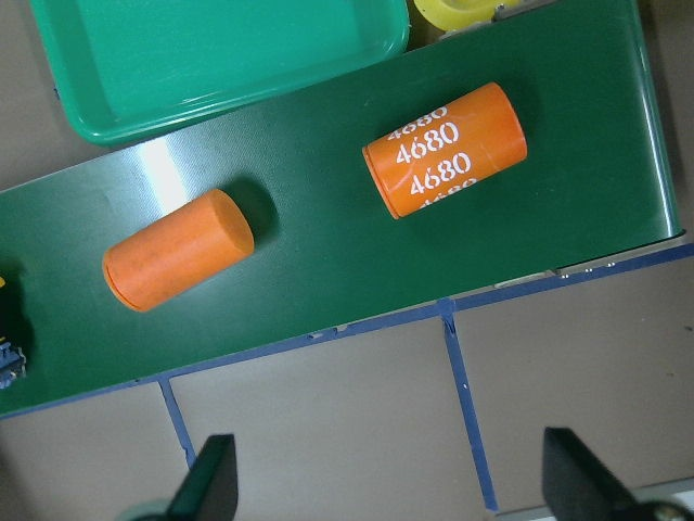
[INFO] pixel 259,503 vs pixel 376,274 closest: pixel 376,274
[INFO] depth to pixel 88,138: 368 mm
[INFO] depth of pixel 531,388: 406 mm
[INFO] pixel 425,495 / pixel 376,274 distance: 230 mm
[INFO] pixel 638,101 camera distance: 288 mm
[INFO] pixel 470,449 z distance from camera: 422 mm
[INFO] pixel 425,495 depth value: 435 mm
